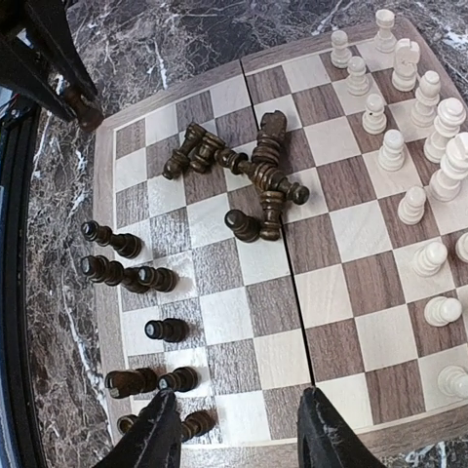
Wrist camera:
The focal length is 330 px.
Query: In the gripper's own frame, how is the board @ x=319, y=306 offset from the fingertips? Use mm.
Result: Shift 44 millimetres right, 24 millimetres down and 80 millimetres forward.
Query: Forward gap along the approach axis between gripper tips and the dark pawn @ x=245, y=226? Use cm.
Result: 10.5 centimetres ahead.
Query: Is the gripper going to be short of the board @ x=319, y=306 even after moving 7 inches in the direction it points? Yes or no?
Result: no
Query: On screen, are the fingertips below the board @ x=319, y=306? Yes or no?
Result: Yes.
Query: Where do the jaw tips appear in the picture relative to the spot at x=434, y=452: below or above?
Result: In the picture, the jaw tips are above the spot at x=434, y=452.
